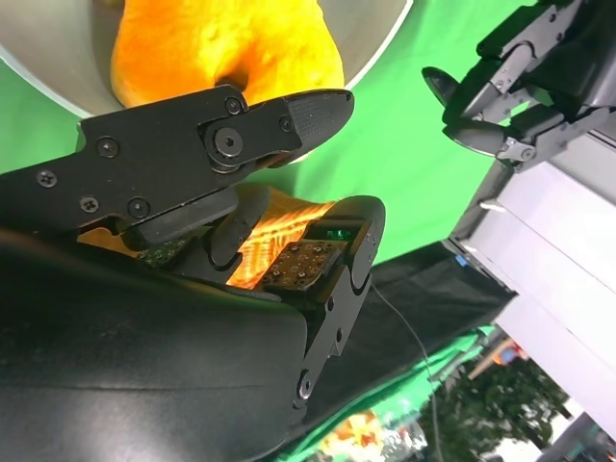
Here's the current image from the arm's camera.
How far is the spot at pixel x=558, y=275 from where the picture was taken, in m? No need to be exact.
2.20 metres

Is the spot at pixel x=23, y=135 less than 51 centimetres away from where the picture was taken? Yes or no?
Yes

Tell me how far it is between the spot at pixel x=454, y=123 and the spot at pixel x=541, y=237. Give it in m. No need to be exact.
2.43 metres

